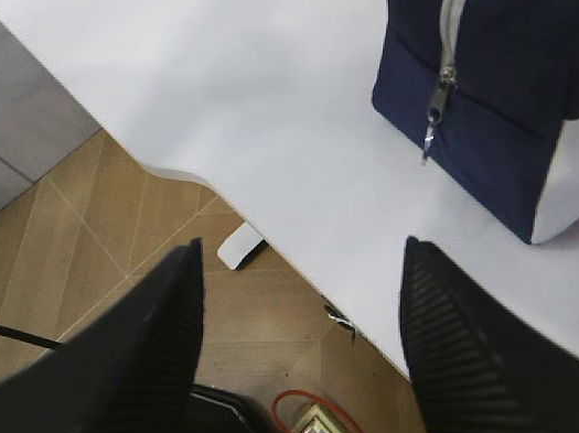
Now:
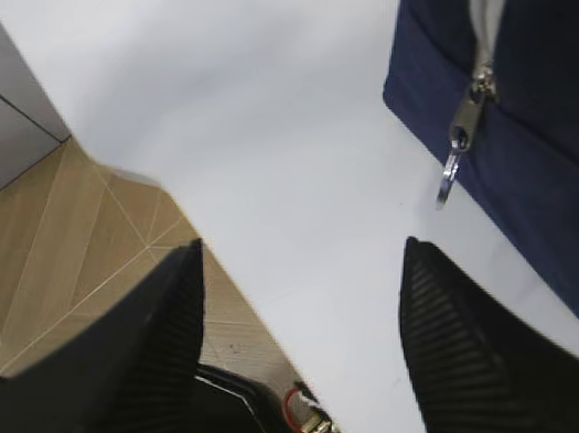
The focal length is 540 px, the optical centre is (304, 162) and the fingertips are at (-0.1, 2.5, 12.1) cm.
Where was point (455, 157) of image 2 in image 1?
[432, 129]
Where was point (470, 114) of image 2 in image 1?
[440, 98]
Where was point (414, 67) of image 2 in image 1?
[396, 73]
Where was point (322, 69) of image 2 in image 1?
[321, 86]
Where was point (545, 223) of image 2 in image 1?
[493, 167]
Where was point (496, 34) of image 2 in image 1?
[456, 43]
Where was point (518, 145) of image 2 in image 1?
[473, 114]
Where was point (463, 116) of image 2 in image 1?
[435, 100]
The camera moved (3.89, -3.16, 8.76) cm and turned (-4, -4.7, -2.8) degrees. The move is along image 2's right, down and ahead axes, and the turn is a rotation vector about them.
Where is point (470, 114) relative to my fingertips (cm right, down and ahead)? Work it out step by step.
In image 1: (440, 98)
Lens distortion: small
Corrected for the turn = (440, 98) rotated by (4, 4.7, 2.8) degrees = (494, 65)
Shift in y = 65 - 114 = -49 px
Pixels from centre = 65 - 162 = -97 px
Depth = (focal length × move down - pixels from centre × move ahead) / shift = (540 × (-3.16) - (-97) × 8.76) / (-49) = (-1706.4 - (-849.72)) / (-49) = -856.68 / (-49) = 17.5 cm
Right of the camera = (x - centre x) × depth / focal length = (470 - 304) × 17.5 / 540 = 5.4 cm
Down from the camera = (y - centre y) × depth / focal length = (114 - 162) × 17.5 / 540 = -1.6 cm
From the fingertips = (right, down, depth) - fingertips = (5.4, -1.6, 17.5) - (-0.1, 2.5, 12.1) = (5.5, -4.1, 5.4) cm
Would the fingertips close on that exact spot? no
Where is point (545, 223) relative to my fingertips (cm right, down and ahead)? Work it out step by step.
In image 1: (493, 167)
Lens distortion: small
Corrected for the turn = (493, 167) rotated by (4, 4.7, 2.8) degrees = (545, 139)
Shift in y = 139 - 223 = -84 px
Pixels from centre = 139 - 162 = -23 px
Depth = (focal length × move down - pixels from centre × move ahead) / shift = (540 × (-3.16) - (-23) × 8.76) / (-84) = (-1706.4 - (-201.48)) / (-84) = -1504.92 / (-84) = 17.9 cm
Right of the camera = (x - centre x) × depth / focal length = (545 - 304) × 17.9 / 540 = 8.0 cm
Down from the camera = (y - centre y) × depth / focal length = (223 - 162) × 17.9 / 540 = 2.0 cm
From the fingertips = (right, down, depth) - fingertips = (8.0, 2.0, 17.9) - (-0.1, 2.5, 12.1) = (8.1, -0.5, 5.8) cm
Would the fingertips close on that exact spot? no
